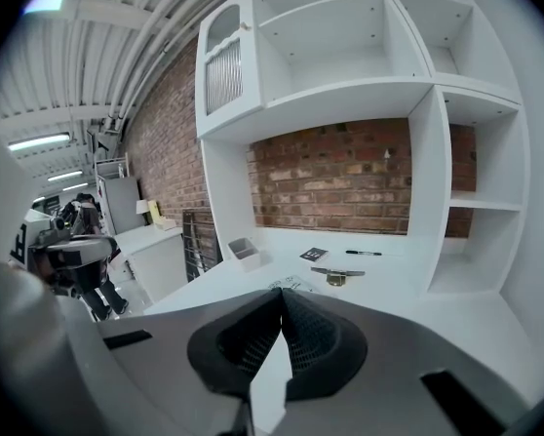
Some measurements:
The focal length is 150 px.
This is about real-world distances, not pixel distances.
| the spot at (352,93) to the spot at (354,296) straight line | 0.507 m. |
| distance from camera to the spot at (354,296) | 0.327 m. |
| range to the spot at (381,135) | 0.433 m. |
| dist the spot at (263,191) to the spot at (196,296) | 0.569 m. |
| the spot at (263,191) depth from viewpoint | 0.780 m. |
